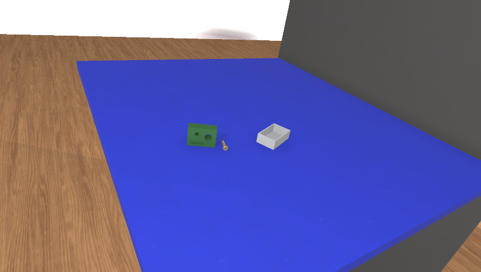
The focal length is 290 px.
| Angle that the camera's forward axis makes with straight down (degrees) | 60 |
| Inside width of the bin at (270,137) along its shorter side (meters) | 0.04 |
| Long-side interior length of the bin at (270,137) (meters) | 0.07 |
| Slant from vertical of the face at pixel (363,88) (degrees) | 0 |
